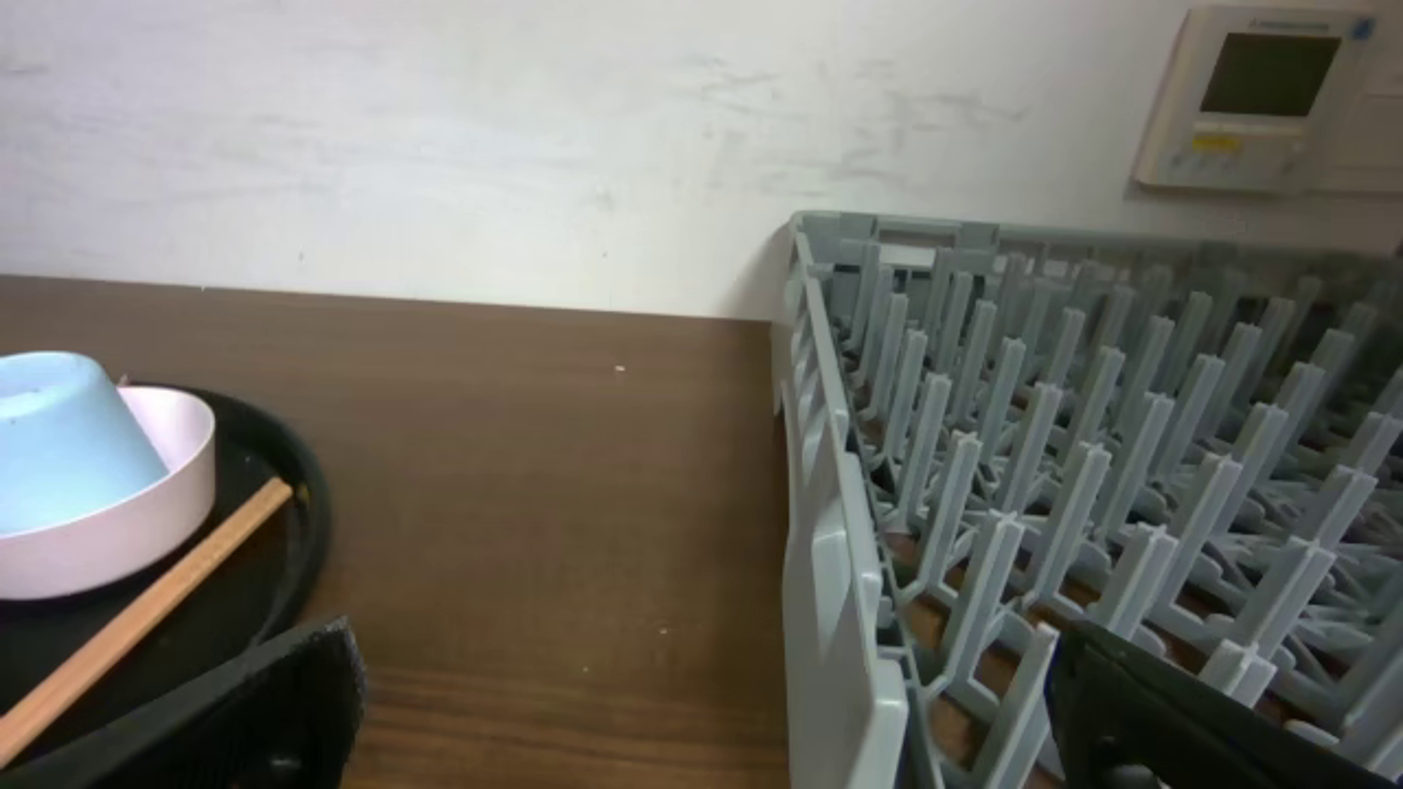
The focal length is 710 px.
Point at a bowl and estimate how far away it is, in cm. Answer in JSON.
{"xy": [66, 557], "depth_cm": 29.7}
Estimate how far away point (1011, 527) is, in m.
0.242
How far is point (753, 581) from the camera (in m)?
0.348
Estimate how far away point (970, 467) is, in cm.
31.8
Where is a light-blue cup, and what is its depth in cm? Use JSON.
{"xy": [80, 459], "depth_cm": 30.4}
